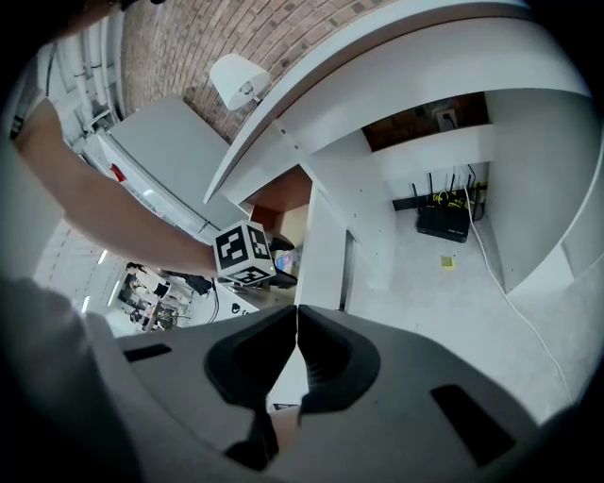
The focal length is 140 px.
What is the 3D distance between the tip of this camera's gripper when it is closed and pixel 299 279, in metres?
0.121

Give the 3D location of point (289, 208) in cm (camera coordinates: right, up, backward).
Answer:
(-3.5, 10.4, -47.8)

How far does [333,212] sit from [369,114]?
193 millimetres

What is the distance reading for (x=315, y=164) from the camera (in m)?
0.246

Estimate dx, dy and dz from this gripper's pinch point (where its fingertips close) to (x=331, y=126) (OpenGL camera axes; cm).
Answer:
(5.2, 21.1, -6.0)

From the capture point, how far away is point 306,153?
221 millimetres

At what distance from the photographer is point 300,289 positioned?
221 millimetres

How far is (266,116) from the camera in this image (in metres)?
0.129

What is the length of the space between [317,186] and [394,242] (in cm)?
59.5

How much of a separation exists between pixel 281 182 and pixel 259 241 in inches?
7.99

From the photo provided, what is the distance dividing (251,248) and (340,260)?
197 mm

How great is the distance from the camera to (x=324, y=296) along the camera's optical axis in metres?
0.260

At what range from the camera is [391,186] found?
61.8cm

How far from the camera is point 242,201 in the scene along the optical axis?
440 millimetres

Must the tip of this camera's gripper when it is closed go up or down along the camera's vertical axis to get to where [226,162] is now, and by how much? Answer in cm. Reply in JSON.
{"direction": "up", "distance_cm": 17.8}

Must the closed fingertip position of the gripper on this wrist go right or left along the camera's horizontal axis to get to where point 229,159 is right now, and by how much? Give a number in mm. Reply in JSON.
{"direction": "left", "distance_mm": 102}

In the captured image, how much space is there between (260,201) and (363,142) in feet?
1.496

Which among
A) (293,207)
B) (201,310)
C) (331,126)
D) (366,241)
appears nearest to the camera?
(331,126)

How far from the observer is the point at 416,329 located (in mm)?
428

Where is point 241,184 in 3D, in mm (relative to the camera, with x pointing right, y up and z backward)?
(-152, 144, -343)

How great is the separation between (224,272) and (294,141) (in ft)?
0.751

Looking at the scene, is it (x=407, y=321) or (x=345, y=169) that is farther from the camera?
(x=407, y=321)

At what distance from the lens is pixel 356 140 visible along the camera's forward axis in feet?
1.345

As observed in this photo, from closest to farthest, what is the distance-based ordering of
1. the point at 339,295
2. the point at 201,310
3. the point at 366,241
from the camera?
the point at 339,295 → the point at 366,241 → the point at 201,310

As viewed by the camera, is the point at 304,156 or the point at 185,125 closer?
the point at 304,156

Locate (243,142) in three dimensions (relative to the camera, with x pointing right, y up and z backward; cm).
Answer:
(-7.3, 12.6, -15.7)
